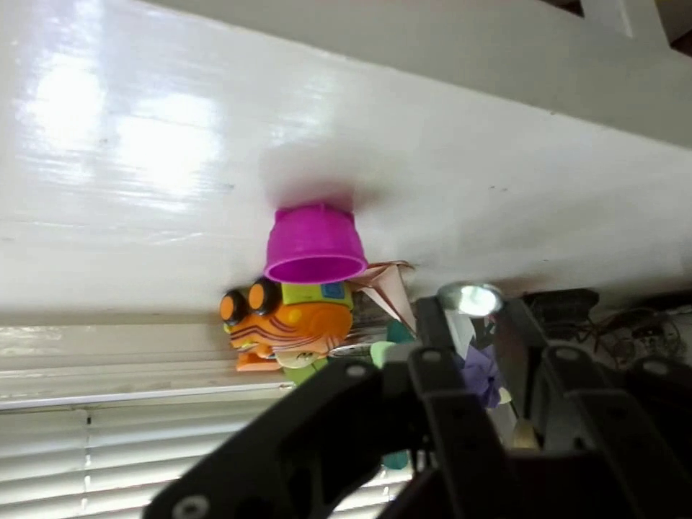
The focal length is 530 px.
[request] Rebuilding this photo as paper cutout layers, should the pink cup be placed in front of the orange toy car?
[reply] yes
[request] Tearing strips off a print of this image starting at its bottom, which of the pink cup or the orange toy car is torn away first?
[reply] the orange toy car
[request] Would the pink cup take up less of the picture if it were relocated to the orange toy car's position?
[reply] yes
